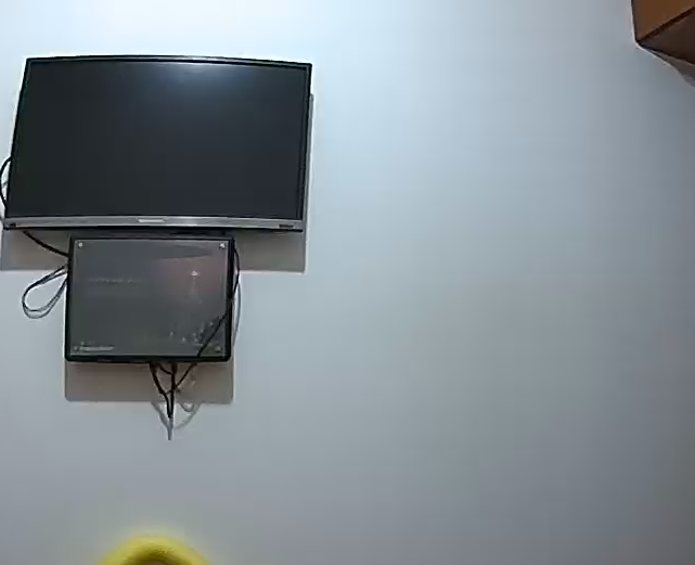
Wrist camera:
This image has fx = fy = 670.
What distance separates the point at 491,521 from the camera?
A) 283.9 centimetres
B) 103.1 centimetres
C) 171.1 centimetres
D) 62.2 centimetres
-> C
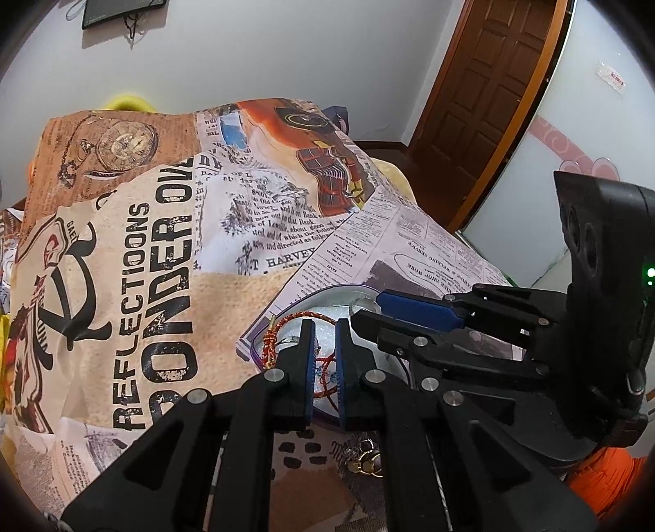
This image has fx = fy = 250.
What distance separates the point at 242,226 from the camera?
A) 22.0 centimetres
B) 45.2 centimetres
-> A
